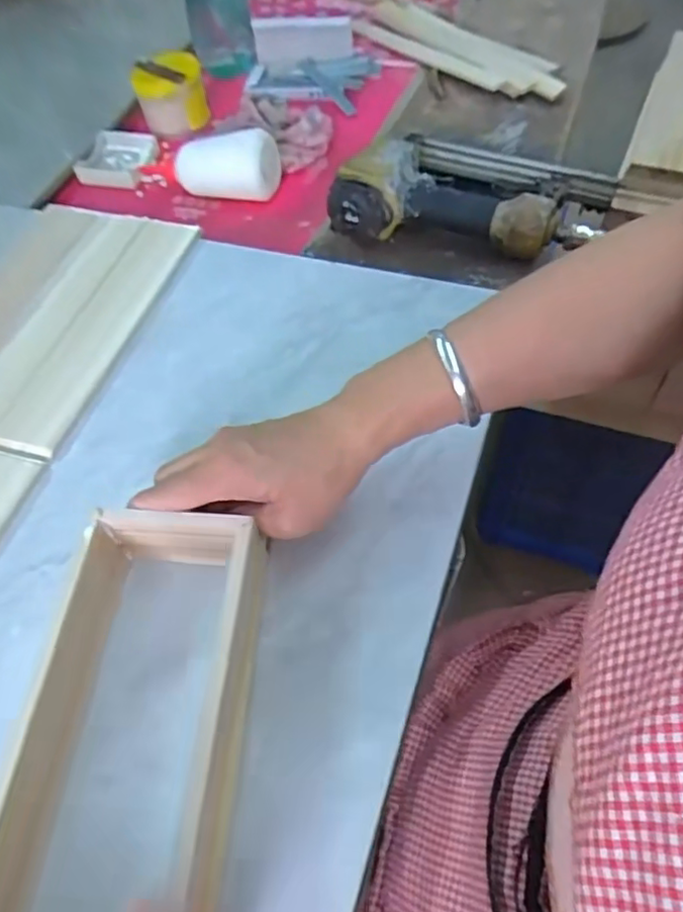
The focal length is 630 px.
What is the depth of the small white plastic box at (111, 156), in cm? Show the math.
Endpoints: (76, 162), (154, 161)
True size ~ 8.9 cm
Size in the image = sqrt((154 - 76)**2 + (162 - 161)**2) = 78 px
Distance = focal length * true size / size in the image = 630 * 8.9 / 78 = 71.9 cm
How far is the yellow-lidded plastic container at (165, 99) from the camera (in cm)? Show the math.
Endpoints: (162, 52), (180, 137)
True size ~ 10.1 cm
Size in the image = sqrt((180 - 162)**2 + (137 - 52)**2) = 87 px
Distance = focal length * true size / size in the image = 630 * 10.1 / 87 = 73.1 cm
